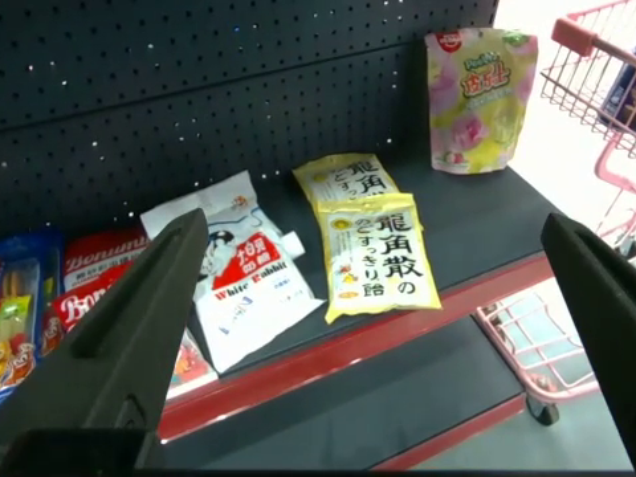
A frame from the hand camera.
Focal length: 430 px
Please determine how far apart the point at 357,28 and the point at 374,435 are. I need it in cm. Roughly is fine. 67 centimeters.
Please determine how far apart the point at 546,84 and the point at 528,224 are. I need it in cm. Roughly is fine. 24 centimeters.
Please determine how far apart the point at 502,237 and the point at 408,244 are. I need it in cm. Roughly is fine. 14 centimeters.
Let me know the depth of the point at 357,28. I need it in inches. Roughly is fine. 23 inches.
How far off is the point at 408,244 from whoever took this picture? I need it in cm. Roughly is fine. 54 centimeters.
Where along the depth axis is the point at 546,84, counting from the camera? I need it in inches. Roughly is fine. 26 inches.
